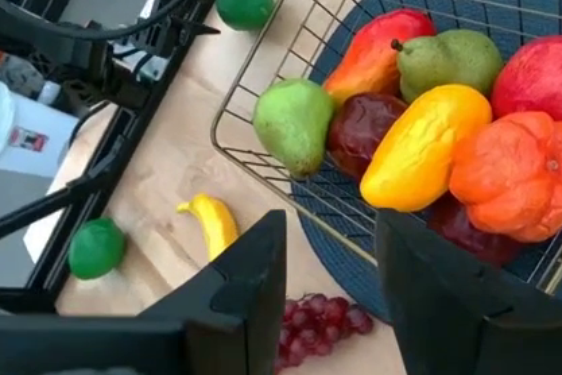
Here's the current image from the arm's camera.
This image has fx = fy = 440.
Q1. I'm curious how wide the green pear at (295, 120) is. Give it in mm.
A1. 70 mm

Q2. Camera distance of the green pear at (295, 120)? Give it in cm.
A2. 36.2 cm

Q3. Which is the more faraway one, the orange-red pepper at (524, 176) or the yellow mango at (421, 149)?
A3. The yellow mango

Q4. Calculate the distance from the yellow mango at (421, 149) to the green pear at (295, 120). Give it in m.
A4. 0.114 m

